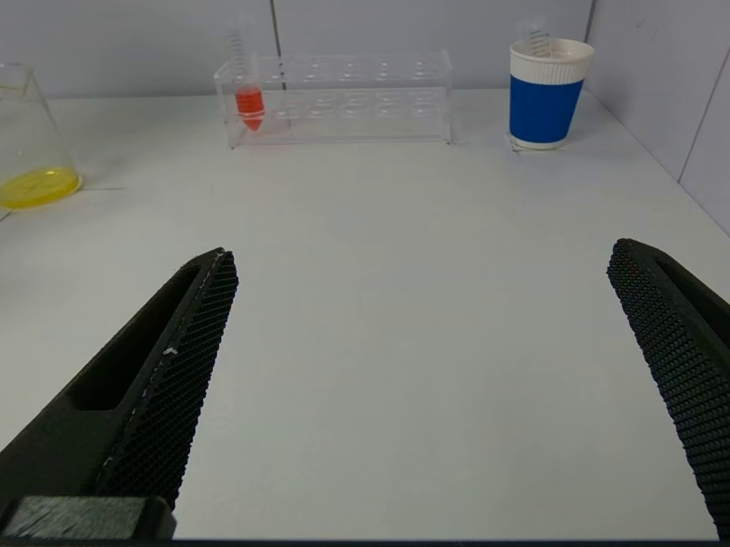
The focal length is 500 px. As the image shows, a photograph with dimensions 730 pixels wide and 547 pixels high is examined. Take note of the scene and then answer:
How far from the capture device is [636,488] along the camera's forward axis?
0.713 ft

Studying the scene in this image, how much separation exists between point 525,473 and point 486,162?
329 millimetres

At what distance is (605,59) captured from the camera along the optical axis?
1.906 ft

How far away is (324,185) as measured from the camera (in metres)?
0.460

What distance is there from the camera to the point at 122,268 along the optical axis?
37.4 centimetres

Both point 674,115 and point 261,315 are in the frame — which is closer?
point 261,315

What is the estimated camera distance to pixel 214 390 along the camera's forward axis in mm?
277

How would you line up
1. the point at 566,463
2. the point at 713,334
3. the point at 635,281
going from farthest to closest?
1. the point at 566,463
2. the point at 635,281
3. the point at 713,334

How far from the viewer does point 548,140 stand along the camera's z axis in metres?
0.487

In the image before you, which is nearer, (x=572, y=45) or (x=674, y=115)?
(x=674, y=115)

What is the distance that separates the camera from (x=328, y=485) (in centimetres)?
22.8

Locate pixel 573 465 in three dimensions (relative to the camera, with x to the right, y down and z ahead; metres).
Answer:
(0.099, 0.091, 0.229)

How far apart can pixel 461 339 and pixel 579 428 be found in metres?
0.083

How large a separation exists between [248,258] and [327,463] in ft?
0.610

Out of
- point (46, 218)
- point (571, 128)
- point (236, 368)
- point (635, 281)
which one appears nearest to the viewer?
point (635, 281)

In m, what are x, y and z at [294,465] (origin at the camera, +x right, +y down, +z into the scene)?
(-0.034, 0.092, 0.238)

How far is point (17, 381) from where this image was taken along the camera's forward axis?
290mm

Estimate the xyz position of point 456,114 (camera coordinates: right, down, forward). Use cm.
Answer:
(11.0, -19.0, 58.8)

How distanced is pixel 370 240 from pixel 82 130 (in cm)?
42.6

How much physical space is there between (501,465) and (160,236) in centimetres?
31.2

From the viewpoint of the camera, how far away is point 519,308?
0.318m

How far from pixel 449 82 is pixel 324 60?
0.643 feet
